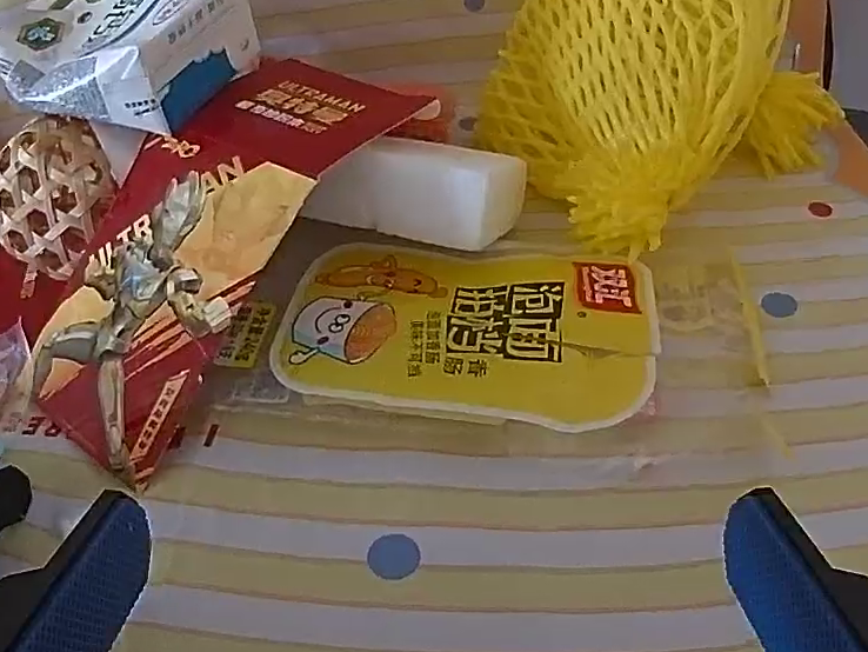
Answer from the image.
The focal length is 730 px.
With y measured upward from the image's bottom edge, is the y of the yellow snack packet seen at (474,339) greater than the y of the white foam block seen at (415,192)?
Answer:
No.
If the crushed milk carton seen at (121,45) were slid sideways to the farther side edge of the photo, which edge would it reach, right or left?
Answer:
Right.
